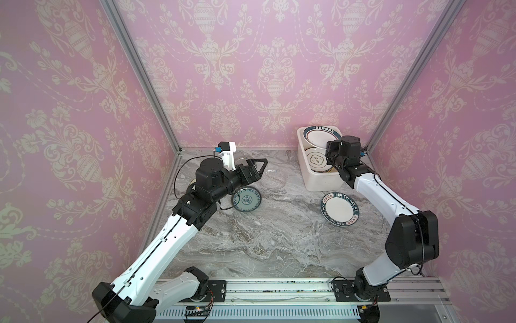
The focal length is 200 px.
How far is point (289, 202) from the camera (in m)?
1.003
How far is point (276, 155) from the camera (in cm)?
120.5
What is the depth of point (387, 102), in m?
1.028
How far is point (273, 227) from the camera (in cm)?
92.2
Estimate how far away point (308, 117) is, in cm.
109.4
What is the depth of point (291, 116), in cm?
109.2
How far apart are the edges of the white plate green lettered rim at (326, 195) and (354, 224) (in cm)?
18.1
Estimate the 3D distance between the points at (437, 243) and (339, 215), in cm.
49.6
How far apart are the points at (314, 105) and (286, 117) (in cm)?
15.5
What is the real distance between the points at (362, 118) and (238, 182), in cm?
87.1
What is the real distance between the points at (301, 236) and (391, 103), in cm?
80.8
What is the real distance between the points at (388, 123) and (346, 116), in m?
0.237
